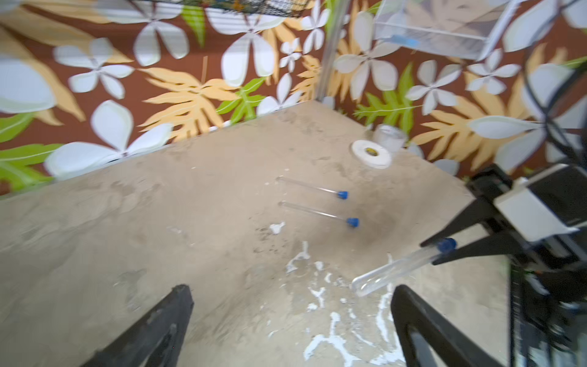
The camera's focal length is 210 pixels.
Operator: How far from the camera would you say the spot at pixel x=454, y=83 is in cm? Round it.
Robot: Approximately 59 cm.
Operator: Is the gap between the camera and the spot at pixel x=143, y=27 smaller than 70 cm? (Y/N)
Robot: Y
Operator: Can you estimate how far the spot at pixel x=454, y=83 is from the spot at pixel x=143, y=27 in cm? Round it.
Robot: The distance is about 77 cm.
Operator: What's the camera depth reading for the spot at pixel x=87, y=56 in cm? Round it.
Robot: Depth: 34 cm.
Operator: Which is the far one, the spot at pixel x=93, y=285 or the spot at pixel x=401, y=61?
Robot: Looks like the spot at pixel x=401, y=61.
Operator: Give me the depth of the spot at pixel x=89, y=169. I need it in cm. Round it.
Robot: Depth: 42 cm.
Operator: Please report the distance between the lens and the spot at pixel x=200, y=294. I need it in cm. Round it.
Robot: 29 cm from the camera.
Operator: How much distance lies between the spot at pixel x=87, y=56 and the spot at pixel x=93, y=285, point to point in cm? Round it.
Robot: Approximately 34 cm.
